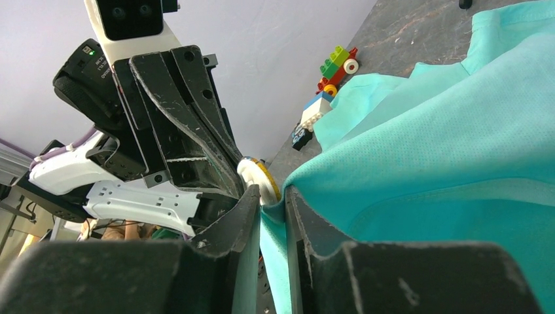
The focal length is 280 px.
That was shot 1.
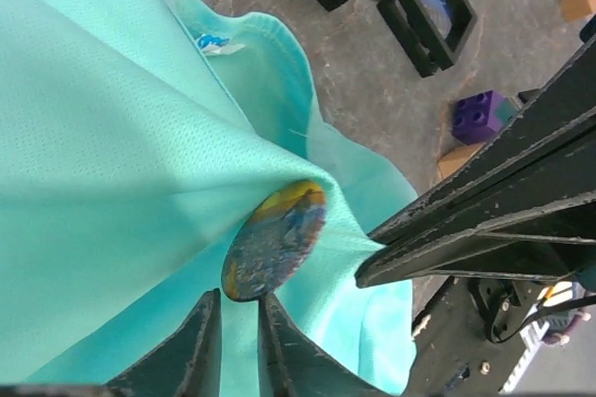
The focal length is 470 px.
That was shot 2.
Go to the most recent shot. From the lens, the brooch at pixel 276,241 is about 14 cm away.
